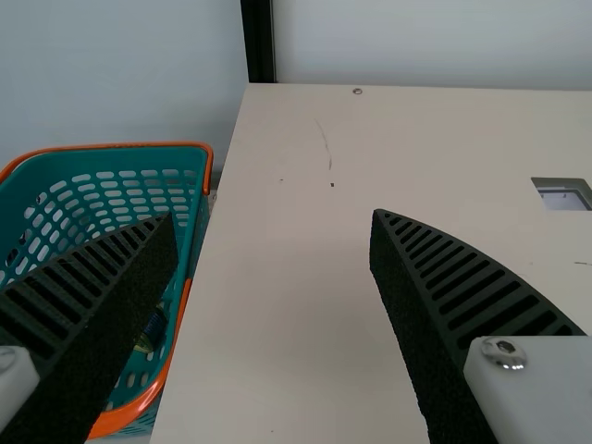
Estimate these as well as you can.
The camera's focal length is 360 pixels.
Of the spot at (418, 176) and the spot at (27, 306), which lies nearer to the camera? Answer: The spot at (27, 306).
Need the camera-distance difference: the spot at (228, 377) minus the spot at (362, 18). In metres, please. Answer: About -0.252 meters.
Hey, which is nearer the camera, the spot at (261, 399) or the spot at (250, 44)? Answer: The spot at (261, 399).
